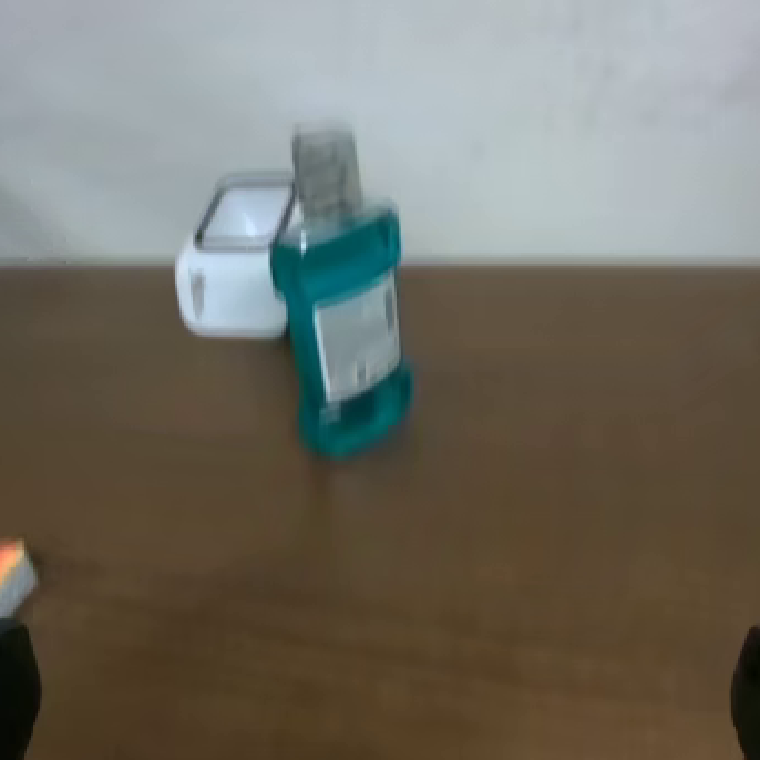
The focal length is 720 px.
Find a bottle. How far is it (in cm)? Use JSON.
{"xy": [335, 253], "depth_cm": 36.6}
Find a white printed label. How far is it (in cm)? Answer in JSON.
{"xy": [355, 322], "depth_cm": 39.1}
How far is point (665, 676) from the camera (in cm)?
28.8
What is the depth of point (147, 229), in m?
0.698
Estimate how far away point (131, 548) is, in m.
0.378
